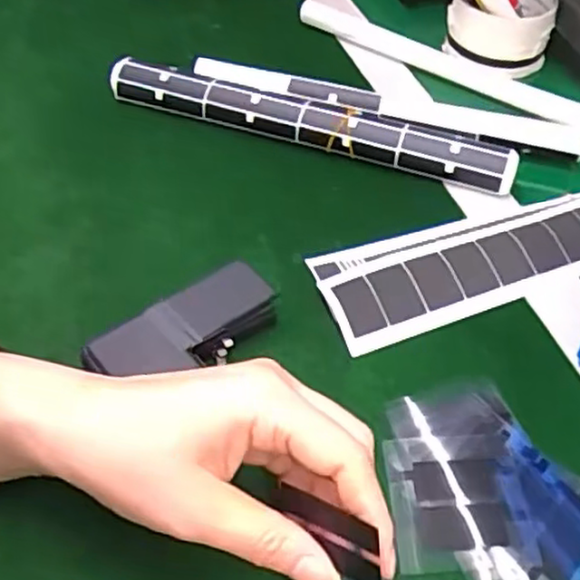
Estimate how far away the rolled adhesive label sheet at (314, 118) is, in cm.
50.3
